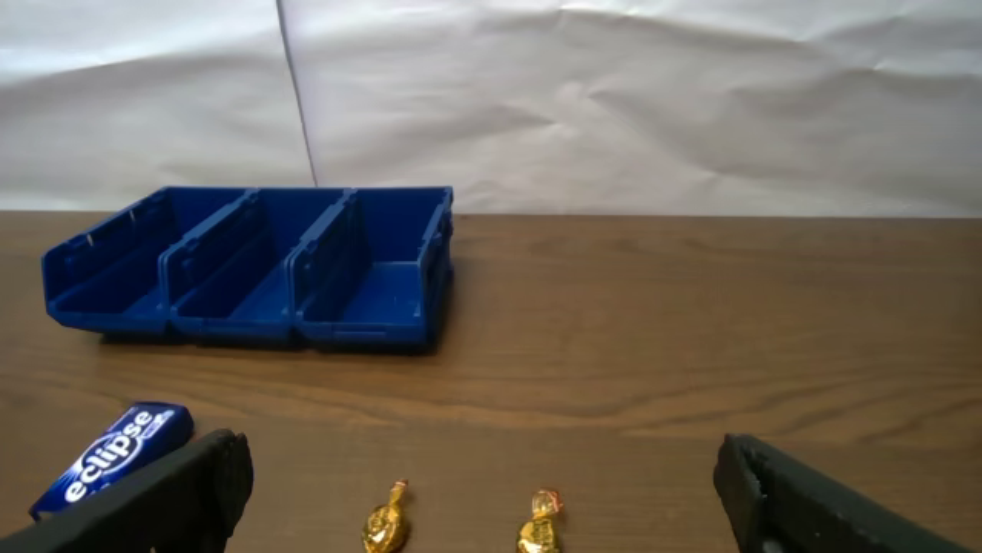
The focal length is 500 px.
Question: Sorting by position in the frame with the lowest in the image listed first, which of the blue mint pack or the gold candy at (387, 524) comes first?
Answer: The gold candy.

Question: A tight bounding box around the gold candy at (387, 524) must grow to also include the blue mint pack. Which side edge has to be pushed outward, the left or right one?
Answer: Left.

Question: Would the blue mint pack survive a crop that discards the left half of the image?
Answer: No.

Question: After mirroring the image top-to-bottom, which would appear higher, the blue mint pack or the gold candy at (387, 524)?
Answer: The gold candy.

